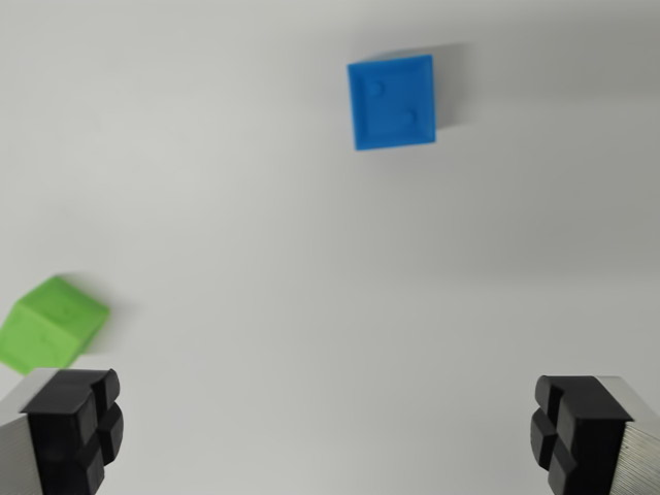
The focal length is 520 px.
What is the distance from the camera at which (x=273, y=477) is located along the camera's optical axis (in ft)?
1.624

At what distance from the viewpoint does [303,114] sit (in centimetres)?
39.3

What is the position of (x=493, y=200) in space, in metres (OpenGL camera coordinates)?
(0.122, 0.038, -0.409)

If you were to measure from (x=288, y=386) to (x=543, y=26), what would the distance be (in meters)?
0.350

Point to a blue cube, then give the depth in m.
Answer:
(392, 102), 0.340 m

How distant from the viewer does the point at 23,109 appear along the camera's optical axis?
398mm

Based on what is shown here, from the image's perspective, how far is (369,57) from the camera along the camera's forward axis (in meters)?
0.380

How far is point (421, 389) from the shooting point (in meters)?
0.462

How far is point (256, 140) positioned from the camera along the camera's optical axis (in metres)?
0.400

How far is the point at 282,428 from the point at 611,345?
0.295 m

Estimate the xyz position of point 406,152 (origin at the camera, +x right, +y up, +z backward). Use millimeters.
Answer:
(53, 74, -399)

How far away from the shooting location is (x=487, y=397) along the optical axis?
46.2 cm

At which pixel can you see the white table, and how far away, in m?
[309, 288], 0.435 m

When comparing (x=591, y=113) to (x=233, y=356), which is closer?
(x=591, y=113)

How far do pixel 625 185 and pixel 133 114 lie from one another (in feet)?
1.239

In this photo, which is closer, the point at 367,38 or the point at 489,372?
the point at 367,38

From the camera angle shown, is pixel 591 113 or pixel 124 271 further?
pixel 124 271

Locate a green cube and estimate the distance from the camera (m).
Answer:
(50,323), 0.395 m

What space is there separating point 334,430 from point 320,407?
1.06 inches

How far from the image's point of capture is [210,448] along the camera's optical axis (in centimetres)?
48.7
